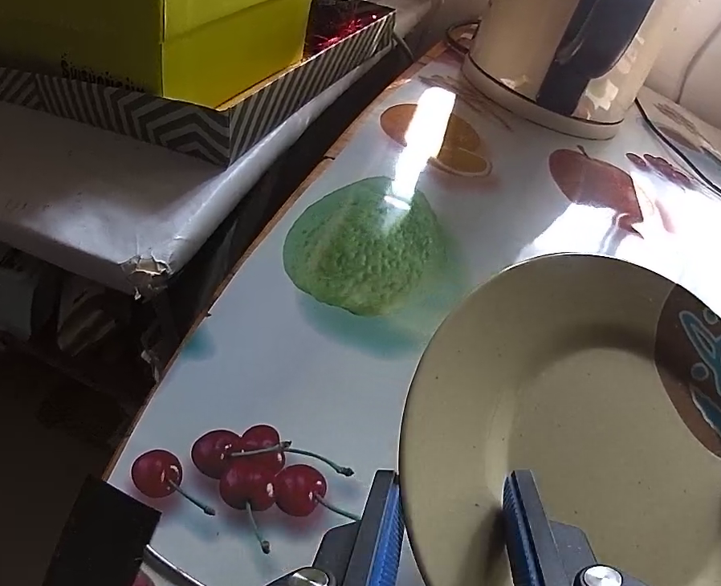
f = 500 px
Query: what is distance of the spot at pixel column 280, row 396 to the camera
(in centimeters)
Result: Somewhere near 18.0 centimeters.
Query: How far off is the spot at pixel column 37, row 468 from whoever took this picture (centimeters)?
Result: Around 57.3 centimeters.
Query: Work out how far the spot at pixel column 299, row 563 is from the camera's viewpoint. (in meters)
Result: Approximately 0.142 meters.
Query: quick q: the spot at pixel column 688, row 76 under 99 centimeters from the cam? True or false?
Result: true
